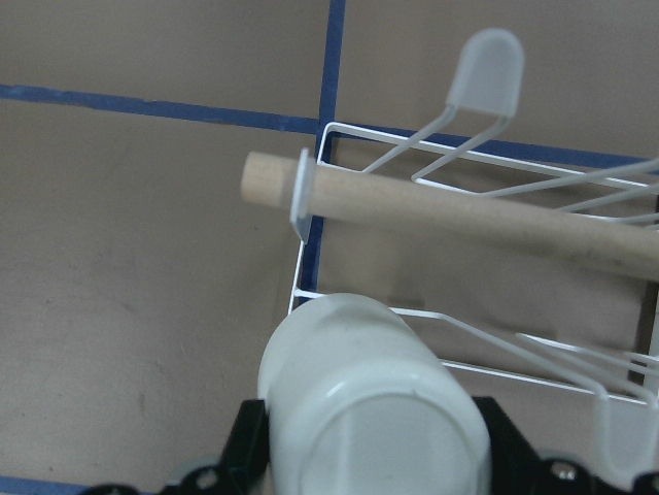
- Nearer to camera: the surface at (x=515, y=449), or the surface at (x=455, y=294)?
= surface at (x=515, y=449)
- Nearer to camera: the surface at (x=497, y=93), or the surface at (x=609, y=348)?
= surface at (x=497, y=93)
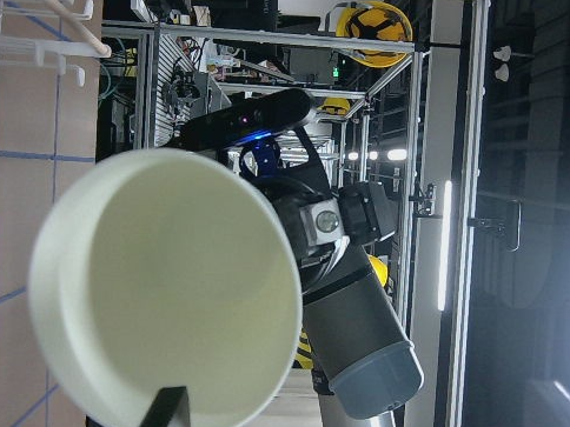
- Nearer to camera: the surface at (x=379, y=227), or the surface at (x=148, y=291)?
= surface at (x=148, y=291)
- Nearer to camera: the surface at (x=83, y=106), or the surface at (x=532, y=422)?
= surface at (x=532, y=422)
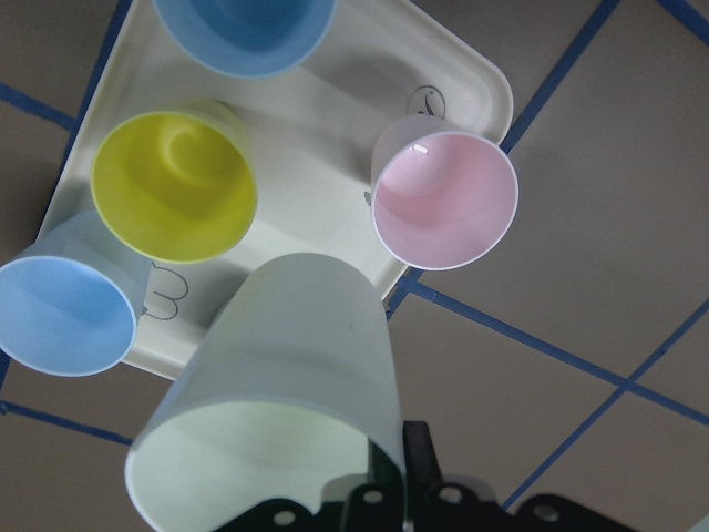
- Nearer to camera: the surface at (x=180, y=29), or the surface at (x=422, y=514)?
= surface at (x=422, y=514)
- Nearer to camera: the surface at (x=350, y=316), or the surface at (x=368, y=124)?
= surface at (x=350, y=316)
